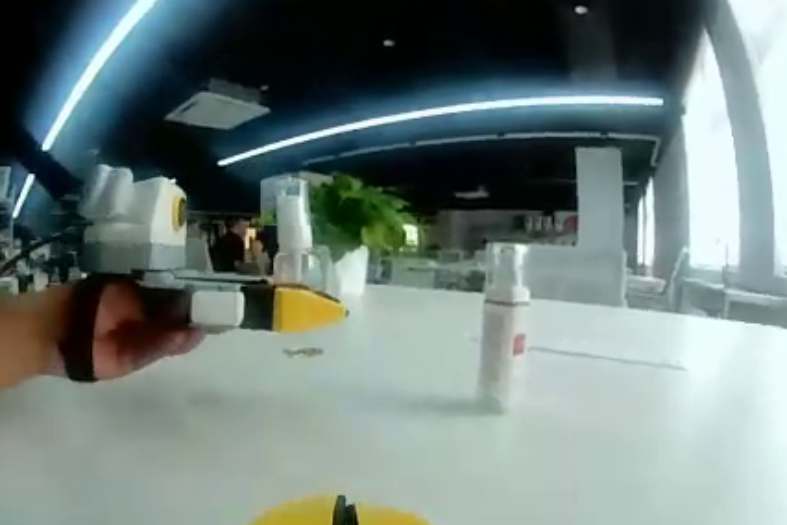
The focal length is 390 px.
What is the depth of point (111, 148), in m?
4.098
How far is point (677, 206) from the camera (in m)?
3.221
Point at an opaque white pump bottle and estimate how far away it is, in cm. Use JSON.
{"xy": [508, 298], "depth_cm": 25.8}
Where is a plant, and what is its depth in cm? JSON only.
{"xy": [351, 211], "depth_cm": 89.3}
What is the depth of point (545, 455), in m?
0.200
